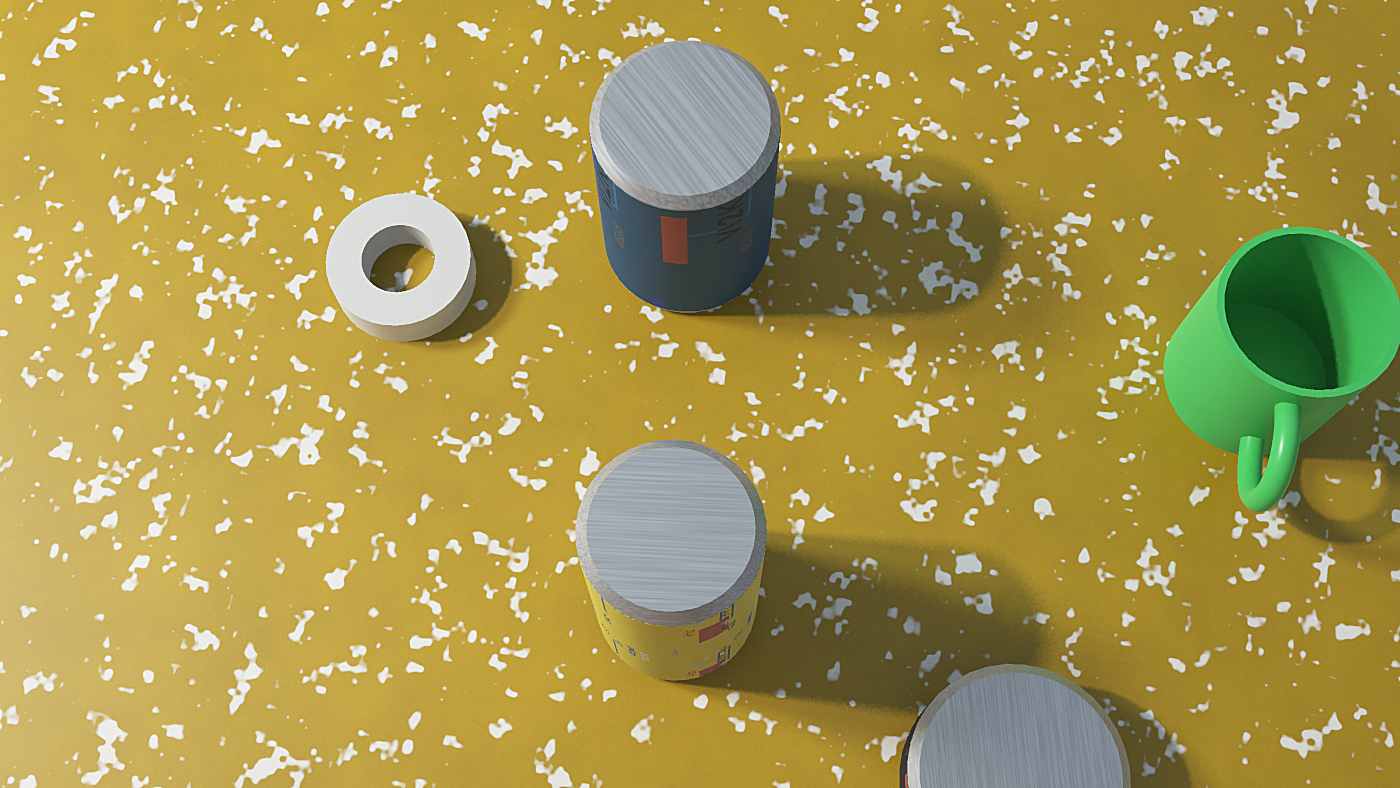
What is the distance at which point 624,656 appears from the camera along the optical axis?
630mm

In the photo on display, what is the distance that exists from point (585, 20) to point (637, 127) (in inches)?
6.46

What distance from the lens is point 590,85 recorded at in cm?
73.9

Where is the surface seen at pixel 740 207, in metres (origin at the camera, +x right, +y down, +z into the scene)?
(0.016, -0.072, 0.614)

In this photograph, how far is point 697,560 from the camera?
53.9cm

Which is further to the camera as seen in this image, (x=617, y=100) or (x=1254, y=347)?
(x=1254, y=347)

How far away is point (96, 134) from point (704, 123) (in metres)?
0.306

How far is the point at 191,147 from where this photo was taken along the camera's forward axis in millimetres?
729

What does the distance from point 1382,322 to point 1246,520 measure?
0.099 metres

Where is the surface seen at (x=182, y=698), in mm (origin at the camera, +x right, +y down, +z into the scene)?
(-210, 124, 645)

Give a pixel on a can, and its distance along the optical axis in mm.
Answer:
(686, 173), 601 mm

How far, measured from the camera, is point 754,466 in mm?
678

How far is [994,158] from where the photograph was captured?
72.6 centimetres

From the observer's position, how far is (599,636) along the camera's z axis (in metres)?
0.653

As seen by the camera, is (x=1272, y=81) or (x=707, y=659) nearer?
(x=707, y=659)

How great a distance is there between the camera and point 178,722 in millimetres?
642

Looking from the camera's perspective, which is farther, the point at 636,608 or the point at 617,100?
the point at 617,100

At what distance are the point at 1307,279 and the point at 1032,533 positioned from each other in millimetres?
156
